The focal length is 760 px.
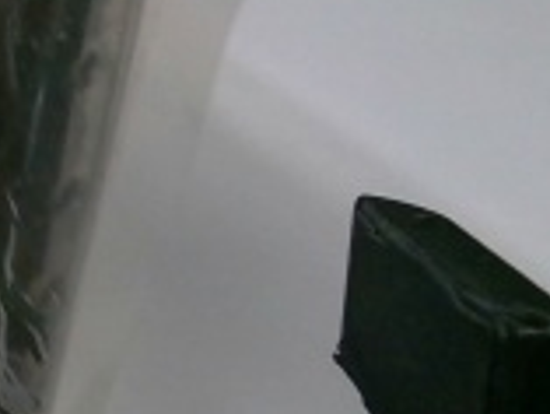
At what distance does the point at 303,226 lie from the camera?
32.4 cm

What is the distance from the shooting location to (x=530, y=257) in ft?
1.031

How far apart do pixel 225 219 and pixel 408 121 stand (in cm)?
10.1

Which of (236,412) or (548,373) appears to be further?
(236,412)

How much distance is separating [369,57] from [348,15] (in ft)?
0.133

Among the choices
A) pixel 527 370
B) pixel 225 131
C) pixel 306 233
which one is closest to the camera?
pixel 527 370

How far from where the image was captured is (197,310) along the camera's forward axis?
29.2cm

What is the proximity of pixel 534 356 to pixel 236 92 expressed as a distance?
321 millimetres

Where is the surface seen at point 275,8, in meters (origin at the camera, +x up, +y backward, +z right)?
(0.111, -0.439, -0.002)

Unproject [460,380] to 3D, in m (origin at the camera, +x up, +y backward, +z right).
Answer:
(-0.017, -0.082, 0.018)

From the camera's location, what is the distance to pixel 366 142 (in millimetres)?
359

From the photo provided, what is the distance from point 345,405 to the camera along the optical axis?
268 millimetres

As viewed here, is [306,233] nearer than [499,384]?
No

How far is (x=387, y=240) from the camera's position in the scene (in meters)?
0.096

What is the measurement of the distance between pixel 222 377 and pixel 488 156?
0.157 meters

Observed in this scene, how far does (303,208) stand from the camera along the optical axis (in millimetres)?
330

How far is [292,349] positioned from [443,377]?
20.1 centimetres

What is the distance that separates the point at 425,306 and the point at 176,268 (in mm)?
226

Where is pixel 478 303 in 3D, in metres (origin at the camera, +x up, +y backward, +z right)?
(-0.009, -0.080, 0.019)

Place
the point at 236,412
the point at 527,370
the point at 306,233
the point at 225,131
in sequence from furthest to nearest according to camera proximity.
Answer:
1. the point at 225,131
2. the point at 306,233
3. the point at 236,412
4. the point at 527,370

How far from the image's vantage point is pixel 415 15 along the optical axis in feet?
1.410

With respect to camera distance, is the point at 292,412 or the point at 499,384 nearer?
the point at 499,384

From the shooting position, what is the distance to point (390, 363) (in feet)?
0.313
